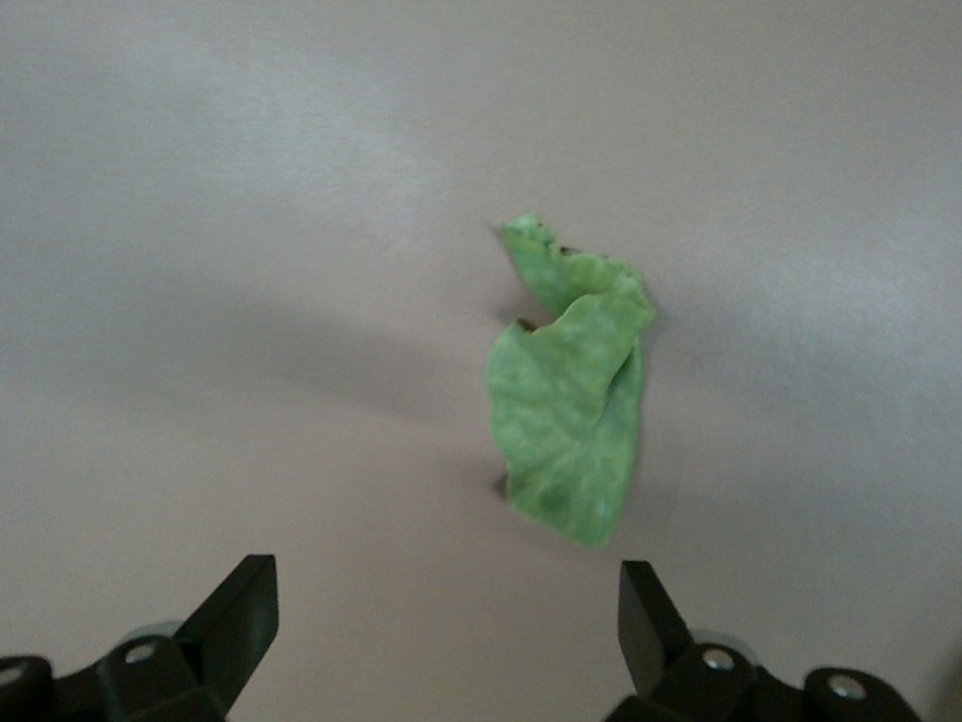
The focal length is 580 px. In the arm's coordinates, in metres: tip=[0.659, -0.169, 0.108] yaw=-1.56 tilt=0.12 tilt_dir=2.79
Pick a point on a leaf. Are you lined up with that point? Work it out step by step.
Leaf: pixel (565, 379)
Spot straight below the gripper: (473, 453)
Offset right in the picture ≈ 0.041 m
Offset up in the picture ≈ 0.038 m
Picture right, in the arm's axes = (cos(yaw), sin(yaw)) = (cos(-1.56), sin(-1.56)) = (0.011, -1.000)
Picture up, in the arm's axes = (-sin(yaw), cos(yaw)) = (1.000, 0.011)
Move = offset right · picture right + offset up · picture up = 0.041 · (0.011, -1.000) + 0.038 · (1.000, 0.011) = (0.038, -0.041) m
Goal = tip + move = (0.659, -0.169) + (0.038, -0.041) = (0.697, -0.210) m
Distance to move = √(0.038² + (-0.041)²) = 0.056 m
Lined up (within 0.02 m)? 0.056 ≥ 0.02, so no
